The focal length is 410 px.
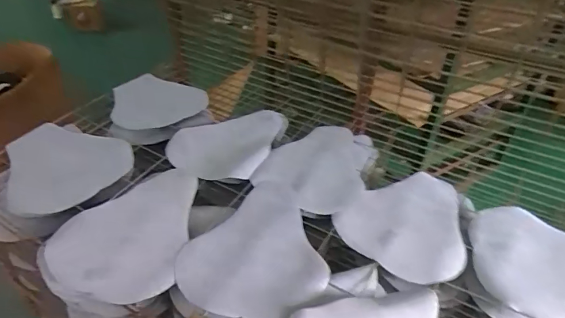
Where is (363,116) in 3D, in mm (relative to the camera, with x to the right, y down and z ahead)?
(212, -112, 1063)

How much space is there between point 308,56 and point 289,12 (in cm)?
12.4

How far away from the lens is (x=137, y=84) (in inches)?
51.03

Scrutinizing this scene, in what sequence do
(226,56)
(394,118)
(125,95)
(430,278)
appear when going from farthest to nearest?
(125,95) → (226,56) → (394,118) → (430,278)

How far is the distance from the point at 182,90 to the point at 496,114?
84.6 cm

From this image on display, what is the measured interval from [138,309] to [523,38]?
81.2 cm

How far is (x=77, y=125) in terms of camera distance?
101.1cm

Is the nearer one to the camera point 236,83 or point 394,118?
point 394,118

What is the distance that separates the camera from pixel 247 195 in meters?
0.846

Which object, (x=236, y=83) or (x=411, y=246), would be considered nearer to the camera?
(x=411, y=246)

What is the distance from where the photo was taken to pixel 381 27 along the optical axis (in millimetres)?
901

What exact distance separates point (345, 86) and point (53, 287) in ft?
2.565

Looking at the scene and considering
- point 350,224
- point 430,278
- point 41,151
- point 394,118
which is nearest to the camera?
point 430,278

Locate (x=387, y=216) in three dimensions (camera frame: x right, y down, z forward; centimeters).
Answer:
(20.8, 11.4, 80.8)

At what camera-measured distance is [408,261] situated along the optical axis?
727mm

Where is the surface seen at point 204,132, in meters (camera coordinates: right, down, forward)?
(-0.191, -0.064, 1.003)

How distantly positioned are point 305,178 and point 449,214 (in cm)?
29.9

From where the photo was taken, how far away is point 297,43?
3.470 feet

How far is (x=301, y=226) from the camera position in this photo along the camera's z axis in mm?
787

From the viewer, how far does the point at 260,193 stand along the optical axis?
0.856 meters

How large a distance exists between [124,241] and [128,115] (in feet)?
2.617

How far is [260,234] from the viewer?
76.4 centimetres
